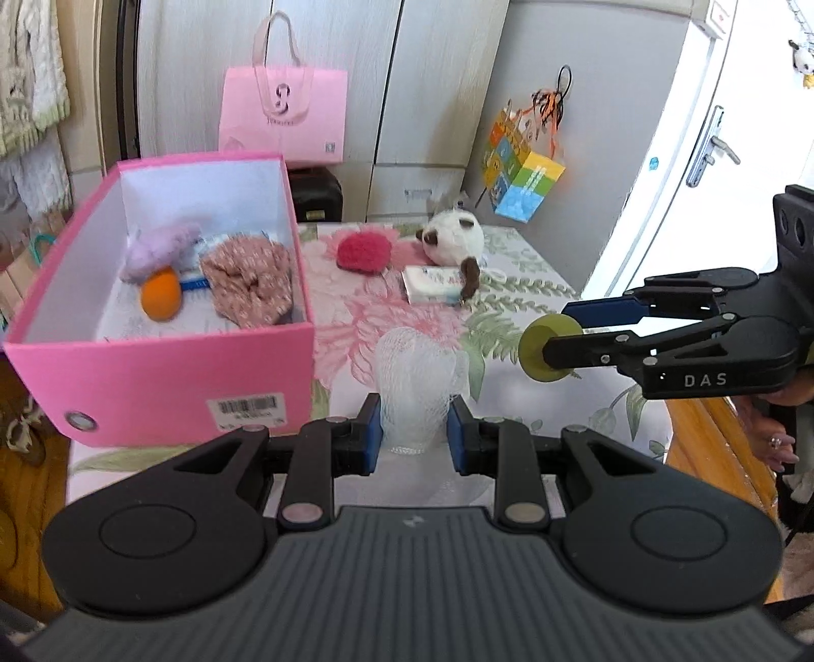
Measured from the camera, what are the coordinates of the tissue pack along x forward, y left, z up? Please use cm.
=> (40.3, -2.2, 3.2)
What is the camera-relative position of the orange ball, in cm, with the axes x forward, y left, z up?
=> (28.7, 22.3, 1.4)
